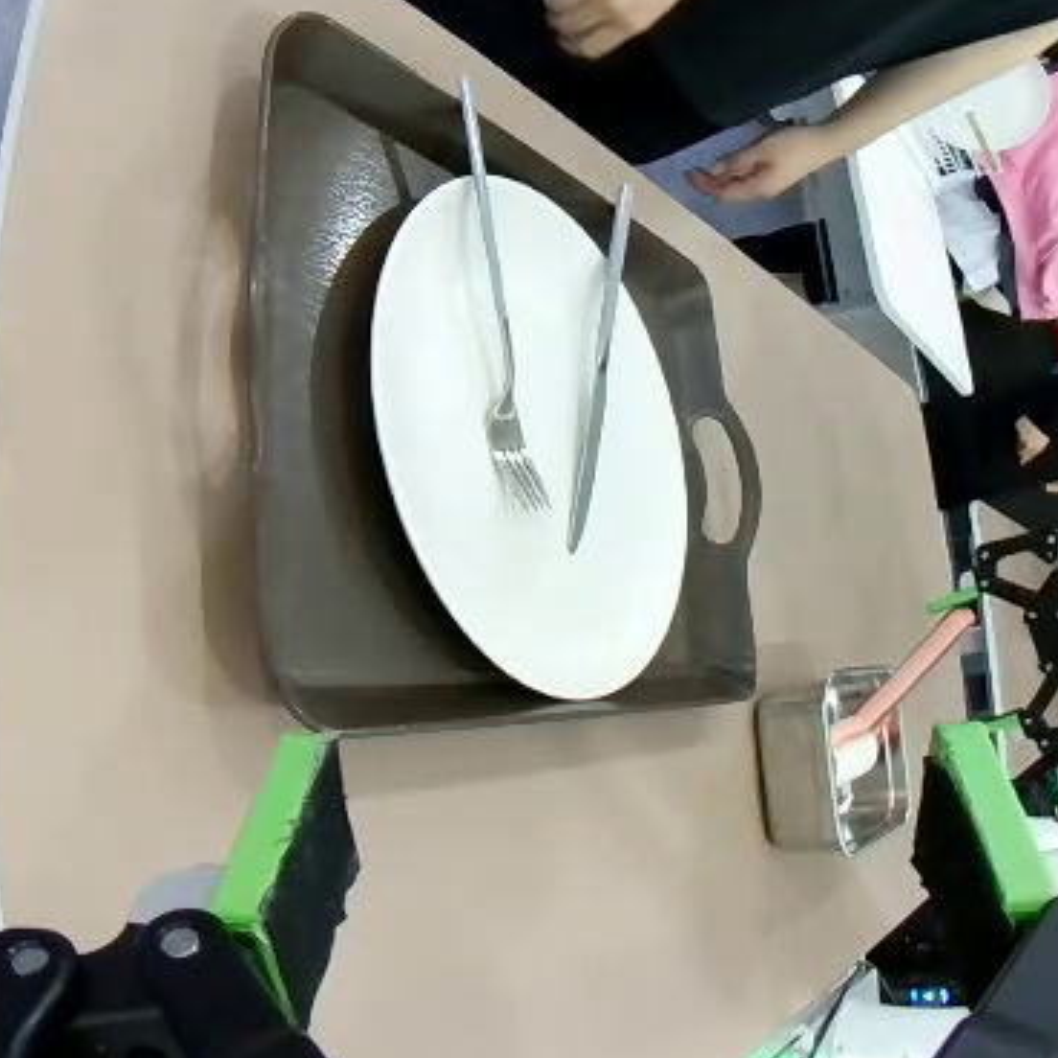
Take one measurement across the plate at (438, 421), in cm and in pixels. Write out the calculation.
Real span ≈ 25.3 cm
Edges: (444, 184), (614, 692)
Span in pixels = √((614 − 444)² + (692 − 184)²) = 536 px
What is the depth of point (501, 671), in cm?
46.5
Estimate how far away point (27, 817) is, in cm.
25.7
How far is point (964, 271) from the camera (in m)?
2.245
